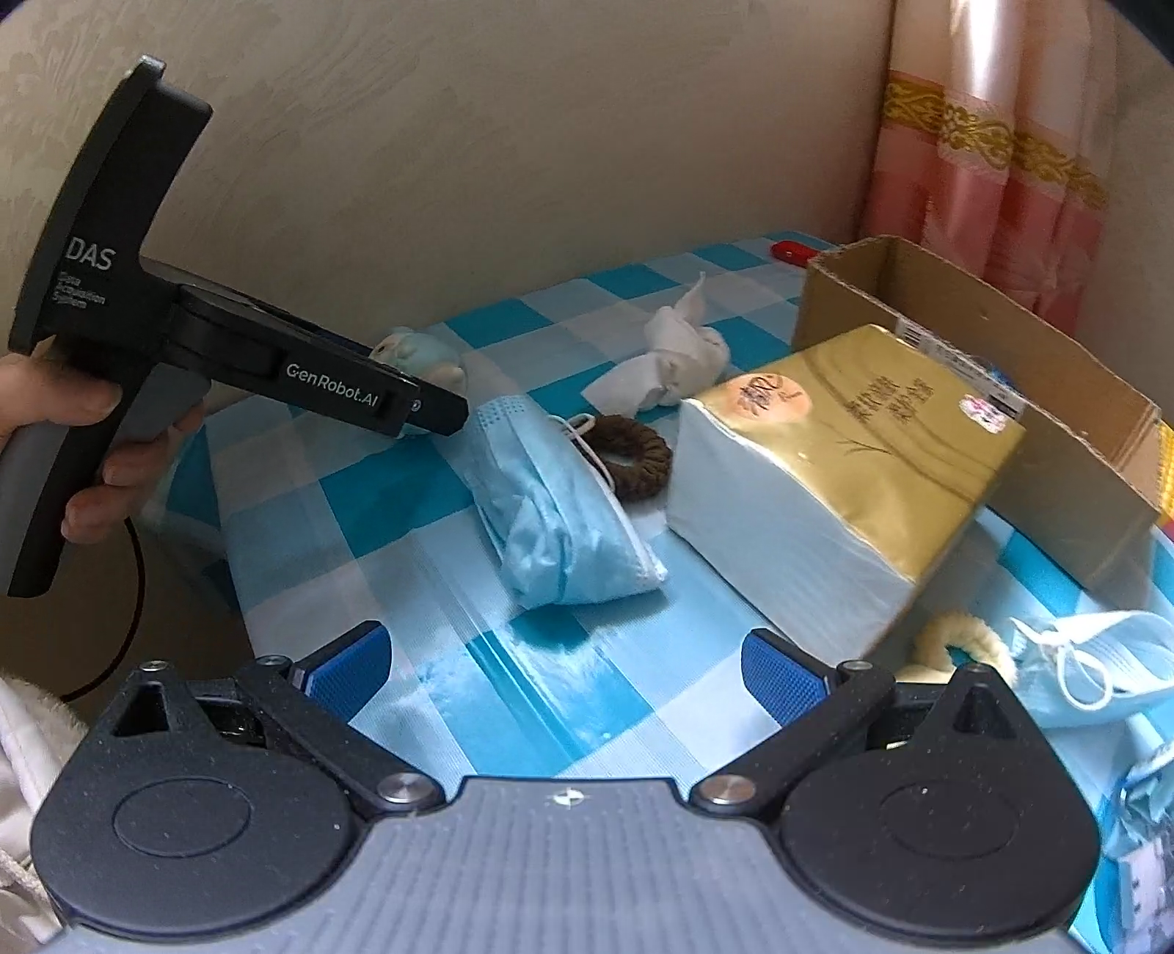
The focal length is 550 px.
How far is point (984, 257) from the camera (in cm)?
39.3
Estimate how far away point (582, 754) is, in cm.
15.1
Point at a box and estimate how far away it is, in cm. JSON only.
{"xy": [829, 475], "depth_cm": 14.7}
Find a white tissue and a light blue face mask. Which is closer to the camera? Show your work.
White tissue: pixel (687, 356), depth ≈ 25.3 cm
Light blue face mask: pixel (564, 538), depth ≈ 17.2 cm
Depths: 17.2 < 25.3
Closer to the camera: light blue face mask
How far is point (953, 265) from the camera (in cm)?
27.4
